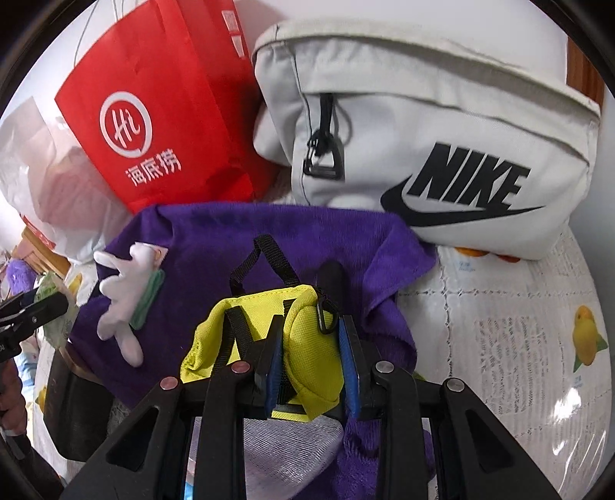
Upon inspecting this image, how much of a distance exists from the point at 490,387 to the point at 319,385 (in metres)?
0.129

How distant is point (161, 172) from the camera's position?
21.6 centimetres

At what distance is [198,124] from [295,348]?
20.5cm

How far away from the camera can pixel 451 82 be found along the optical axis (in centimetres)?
10.0

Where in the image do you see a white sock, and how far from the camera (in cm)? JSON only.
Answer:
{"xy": [123, 300], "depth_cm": 18.2}

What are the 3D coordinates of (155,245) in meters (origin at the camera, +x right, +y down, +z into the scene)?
(-0.203, -0.021, 0.258)

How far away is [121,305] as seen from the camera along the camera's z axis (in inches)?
7.06

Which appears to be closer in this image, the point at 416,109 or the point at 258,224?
the point at 416,109

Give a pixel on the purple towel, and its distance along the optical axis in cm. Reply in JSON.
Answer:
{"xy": [238, 239], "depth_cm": 23.1}

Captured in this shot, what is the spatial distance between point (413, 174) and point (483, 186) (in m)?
0.053

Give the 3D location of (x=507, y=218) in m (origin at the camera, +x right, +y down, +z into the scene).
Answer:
(0.150, -0.033, 0.135)

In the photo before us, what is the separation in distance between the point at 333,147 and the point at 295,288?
101mm

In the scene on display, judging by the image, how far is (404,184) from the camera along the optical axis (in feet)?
0.479

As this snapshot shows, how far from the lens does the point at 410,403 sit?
58 millimetres

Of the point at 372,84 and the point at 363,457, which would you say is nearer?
the point at 363,457

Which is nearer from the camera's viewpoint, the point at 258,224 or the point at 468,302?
the point at 468,302

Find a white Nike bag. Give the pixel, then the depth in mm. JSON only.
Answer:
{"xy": [442, 127], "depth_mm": 115}

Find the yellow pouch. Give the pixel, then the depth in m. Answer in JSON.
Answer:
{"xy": [311, 346], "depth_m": 0.106}

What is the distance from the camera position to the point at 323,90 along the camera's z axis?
0.419ft

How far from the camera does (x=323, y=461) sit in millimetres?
95

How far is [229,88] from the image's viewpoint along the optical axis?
6.70 inches
